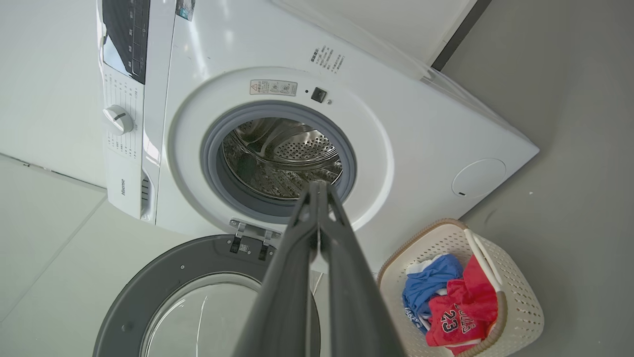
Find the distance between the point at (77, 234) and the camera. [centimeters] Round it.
114
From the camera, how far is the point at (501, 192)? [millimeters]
559
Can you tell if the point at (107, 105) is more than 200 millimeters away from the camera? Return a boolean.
True
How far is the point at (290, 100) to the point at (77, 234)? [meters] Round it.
1.35
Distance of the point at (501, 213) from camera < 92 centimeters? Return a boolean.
True
